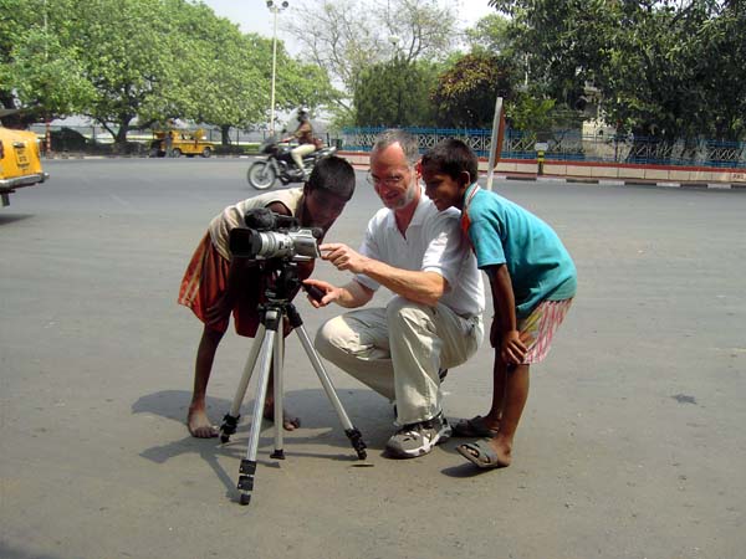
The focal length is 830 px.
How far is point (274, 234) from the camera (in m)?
3.125
